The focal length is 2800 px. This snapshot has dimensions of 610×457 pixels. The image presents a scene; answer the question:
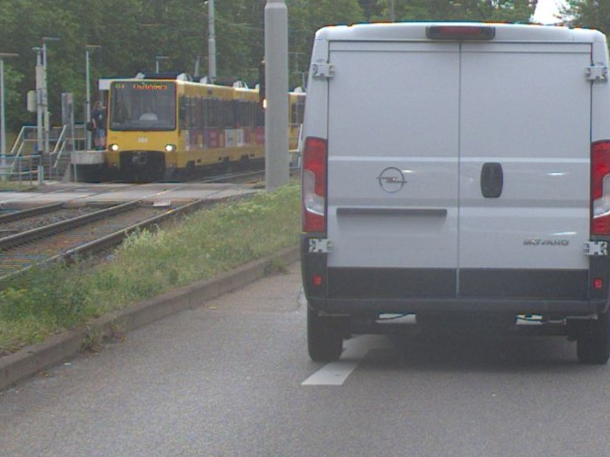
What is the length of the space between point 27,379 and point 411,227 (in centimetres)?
254

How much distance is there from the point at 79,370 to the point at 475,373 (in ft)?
8.38

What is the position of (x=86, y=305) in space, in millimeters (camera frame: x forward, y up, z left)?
(19657, -532, 1517)

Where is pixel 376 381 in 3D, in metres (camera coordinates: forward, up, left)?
(17.51, -0.95, -0.44)

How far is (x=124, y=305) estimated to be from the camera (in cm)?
2170

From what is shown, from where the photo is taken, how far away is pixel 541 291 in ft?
56.3

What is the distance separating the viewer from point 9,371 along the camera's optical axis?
16.4 metres

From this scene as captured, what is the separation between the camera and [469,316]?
17.1 m

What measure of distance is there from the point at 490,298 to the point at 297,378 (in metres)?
1.37

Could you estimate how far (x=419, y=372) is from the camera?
18.1 meters

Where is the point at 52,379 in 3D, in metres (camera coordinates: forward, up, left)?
(17.39, -0.92, 1.55)

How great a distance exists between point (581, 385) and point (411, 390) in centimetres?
105

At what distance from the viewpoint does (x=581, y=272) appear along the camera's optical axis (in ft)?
56.1

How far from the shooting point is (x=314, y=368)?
726 inches

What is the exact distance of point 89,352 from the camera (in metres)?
18.5

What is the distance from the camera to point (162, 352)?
1976 cm
